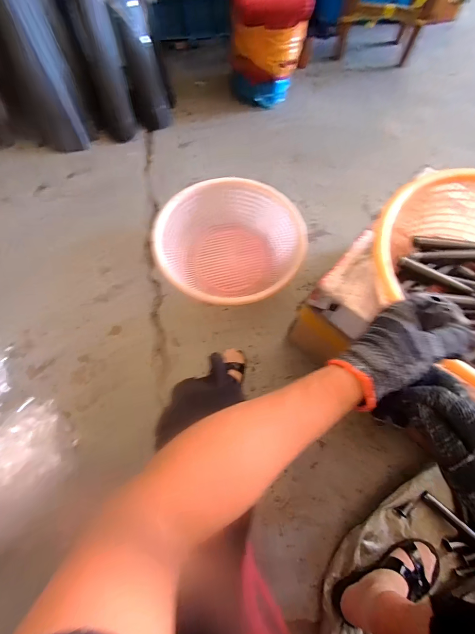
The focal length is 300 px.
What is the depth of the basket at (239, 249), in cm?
87.5
